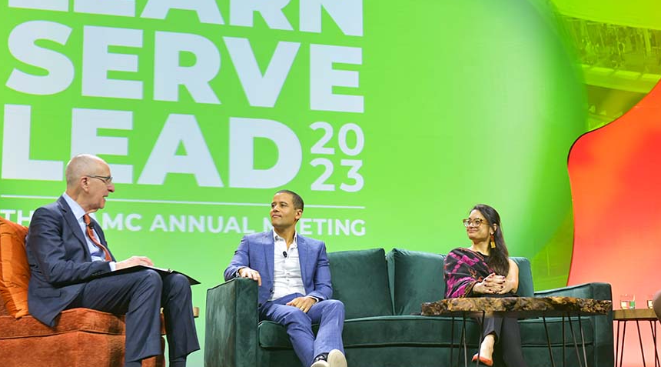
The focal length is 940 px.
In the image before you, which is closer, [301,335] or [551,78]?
[301,335]

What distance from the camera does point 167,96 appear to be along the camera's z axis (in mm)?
5357

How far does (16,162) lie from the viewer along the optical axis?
507cm

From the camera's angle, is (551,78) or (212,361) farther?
(551,78)

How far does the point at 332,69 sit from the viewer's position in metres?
5.66

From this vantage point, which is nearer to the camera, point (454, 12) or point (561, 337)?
point (561, 337)

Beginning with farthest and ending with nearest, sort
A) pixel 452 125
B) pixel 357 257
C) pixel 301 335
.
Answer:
pixel 452 125 > pixel 357 257 > pixel 301 335

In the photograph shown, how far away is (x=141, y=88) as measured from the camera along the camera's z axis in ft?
17.5

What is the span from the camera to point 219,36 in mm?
5504

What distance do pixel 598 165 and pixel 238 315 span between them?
9.70ft

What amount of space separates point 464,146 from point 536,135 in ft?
1.65

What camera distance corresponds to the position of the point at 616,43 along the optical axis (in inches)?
244

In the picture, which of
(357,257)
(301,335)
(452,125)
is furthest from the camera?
(452,125)

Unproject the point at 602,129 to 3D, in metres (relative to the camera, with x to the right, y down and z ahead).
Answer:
(1.76, -0.35, 6.04)

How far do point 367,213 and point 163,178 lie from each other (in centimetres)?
119

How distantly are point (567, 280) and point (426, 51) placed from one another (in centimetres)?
168

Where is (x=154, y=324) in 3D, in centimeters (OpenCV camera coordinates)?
(-67, 53, 362)

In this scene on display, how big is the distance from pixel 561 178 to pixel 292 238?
7.06ft

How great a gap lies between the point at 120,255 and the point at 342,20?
1.93 meters

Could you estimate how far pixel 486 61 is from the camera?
234 inches

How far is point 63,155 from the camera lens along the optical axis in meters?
5.13

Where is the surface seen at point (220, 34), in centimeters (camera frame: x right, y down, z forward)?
(-64, -86, 551)

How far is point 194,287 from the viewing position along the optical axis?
5243mm
